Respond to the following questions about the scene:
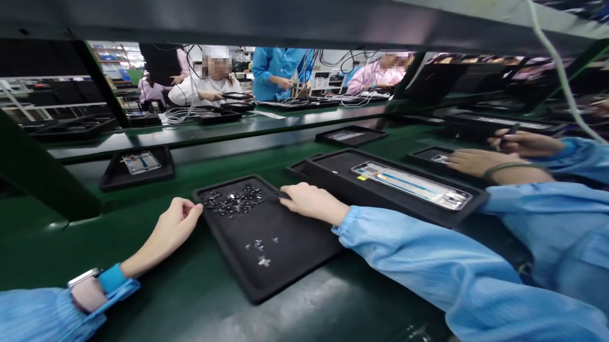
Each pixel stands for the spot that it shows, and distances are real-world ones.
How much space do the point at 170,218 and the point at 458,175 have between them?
0.613 m

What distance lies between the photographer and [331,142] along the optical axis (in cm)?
66.9

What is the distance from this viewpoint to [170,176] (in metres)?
0.344

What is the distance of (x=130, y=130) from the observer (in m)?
0.558

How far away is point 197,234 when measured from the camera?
24.4 cm

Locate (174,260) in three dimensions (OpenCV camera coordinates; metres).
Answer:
(-0.175, 0.166, 0.204)

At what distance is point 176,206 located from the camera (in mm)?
221

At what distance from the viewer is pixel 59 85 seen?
91.7 centimetres

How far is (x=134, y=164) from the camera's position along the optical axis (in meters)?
0.350

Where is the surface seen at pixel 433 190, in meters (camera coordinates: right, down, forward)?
(0.193, 0.040, 0.355)

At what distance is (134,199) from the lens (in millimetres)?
258

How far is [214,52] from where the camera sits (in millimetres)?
844

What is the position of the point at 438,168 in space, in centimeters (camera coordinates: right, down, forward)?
(30.5, -1.1, 53.9)
